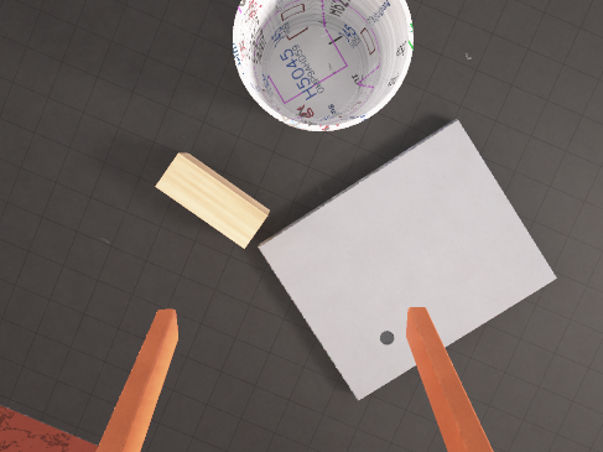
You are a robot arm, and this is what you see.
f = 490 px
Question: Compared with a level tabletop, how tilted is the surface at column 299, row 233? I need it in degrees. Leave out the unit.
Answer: 0

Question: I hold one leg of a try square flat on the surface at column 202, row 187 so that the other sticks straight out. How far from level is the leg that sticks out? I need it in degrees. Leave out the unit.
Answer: 90

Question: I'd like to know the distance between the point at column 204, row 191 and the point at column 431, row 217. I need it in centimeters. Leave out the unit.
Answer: 12

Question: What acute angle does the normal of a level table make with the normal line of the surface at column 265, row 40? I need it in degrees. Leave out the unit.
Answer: 81

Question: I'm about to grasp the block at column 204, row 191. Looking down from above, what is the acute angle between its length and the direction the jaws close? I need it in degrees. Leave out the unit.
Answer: 36

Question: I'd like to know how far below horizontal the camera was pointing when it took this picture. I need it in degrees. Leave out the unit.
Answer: 82

